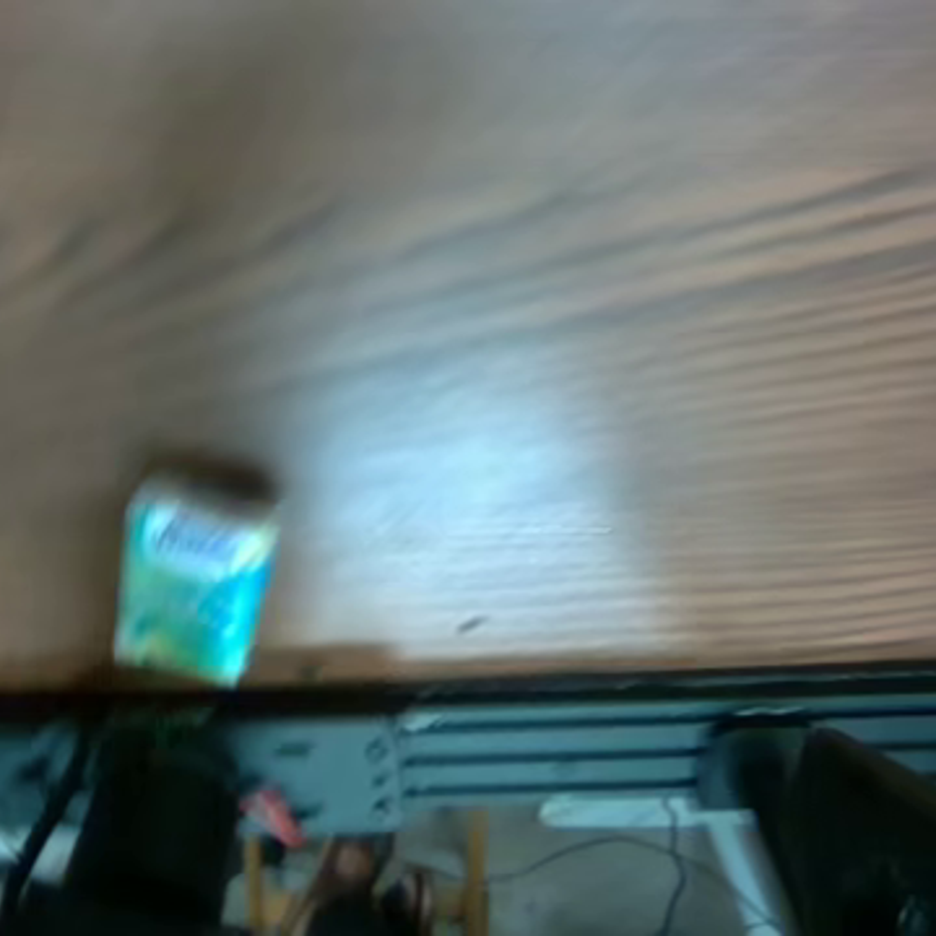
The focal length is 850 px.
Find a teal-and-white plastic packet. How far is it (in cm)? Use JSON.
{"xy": [198, 549], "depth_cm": 30.4}
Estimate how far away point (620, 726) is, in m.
0.363
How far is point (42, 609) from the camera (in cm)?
35.7
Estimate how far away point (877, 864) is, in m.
0.079
